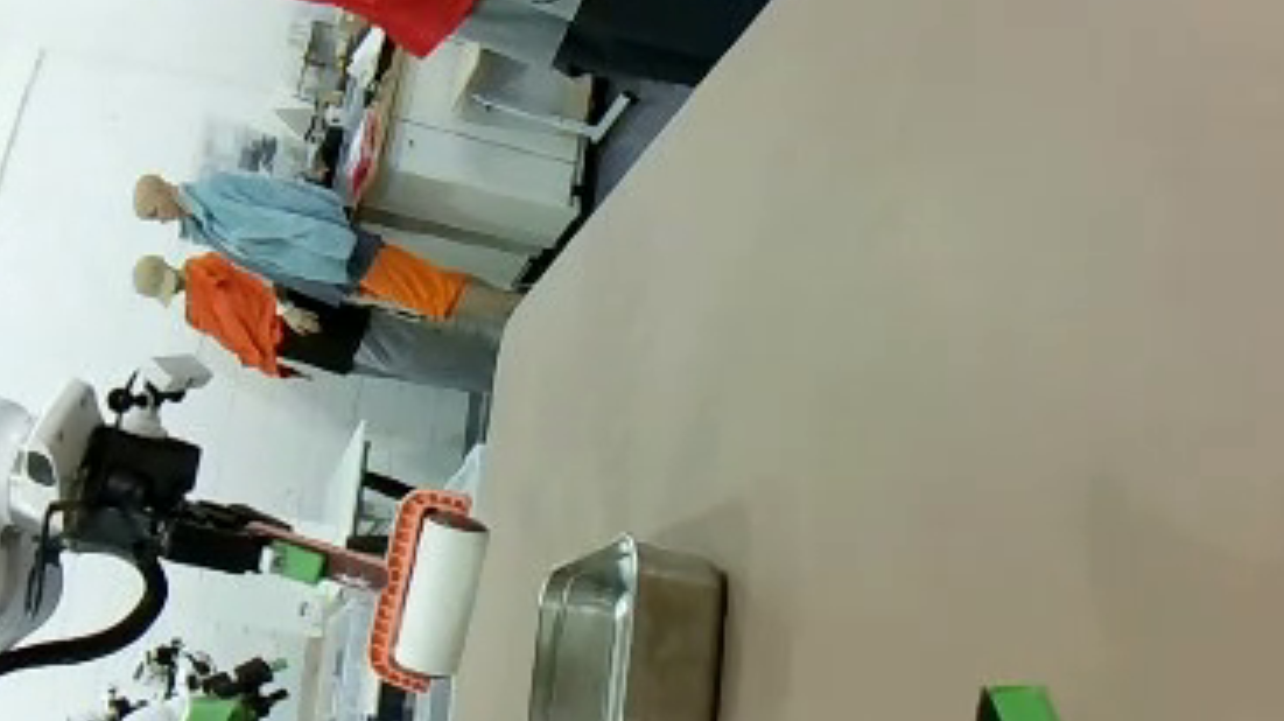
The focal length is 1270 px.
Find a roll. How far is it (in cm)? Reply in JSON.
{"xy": [449, 547], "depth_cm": 81.3}
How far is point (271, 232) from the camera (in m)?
4.350
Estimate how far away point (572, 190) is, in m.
4.832
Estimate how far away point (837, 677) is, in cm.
54.1
